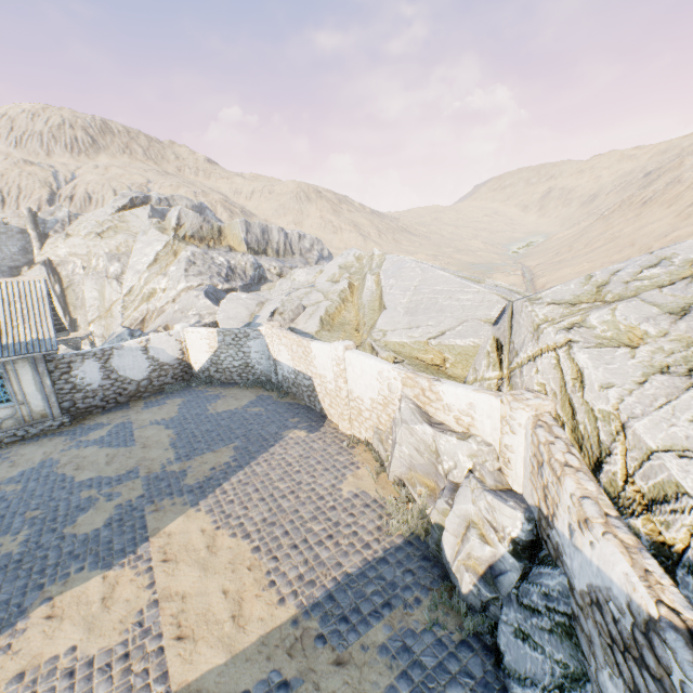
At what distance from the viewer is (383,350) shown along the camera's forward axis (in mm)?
12977

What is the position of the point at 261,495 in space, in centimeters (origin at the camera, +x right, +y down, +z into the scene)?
(-232, 407, 946)

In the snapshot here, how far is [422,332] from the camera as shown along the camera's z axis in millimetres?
12938

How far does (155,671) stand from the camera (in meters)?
5.52

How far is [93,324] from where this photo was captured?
3606 cm

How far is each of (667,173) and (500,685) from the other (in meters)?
102

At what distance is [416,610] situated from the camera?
239 inches

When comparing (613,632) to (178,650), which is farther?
(178,650)

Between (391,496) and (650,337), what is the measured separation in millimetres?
6539

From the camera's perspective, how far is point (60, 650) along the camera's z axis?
5.98 meters

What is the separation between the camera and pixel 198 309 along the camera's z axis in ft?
78.5

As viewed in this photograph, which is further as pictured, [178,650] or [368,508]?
[368,508]

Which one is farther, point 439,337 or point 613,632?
point 439,337

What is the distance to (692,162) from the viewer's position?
69375 millimetres

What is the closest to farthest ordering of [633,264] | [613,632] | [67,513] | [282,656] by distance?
[613,632] < [282,656] < [633,264] < [67,513]

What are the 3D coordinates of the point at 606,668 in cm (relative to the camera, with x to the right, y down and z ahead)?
(275, 340, 366)

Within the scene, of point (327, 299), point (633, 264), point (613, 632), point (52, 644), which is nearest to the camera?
point (613, 632)

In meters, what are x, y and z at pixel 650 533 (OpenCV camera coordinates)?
(3.83, 2.36, 4.37)

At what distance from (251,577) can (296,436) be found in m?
5.59

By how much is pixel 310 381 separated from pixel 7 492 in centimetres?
1018

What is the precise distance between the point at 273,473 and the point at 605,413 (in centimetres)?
842

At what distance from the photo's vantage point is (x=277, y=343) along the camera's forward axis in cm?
1645

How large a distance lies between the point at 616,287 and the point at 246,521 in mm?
10590
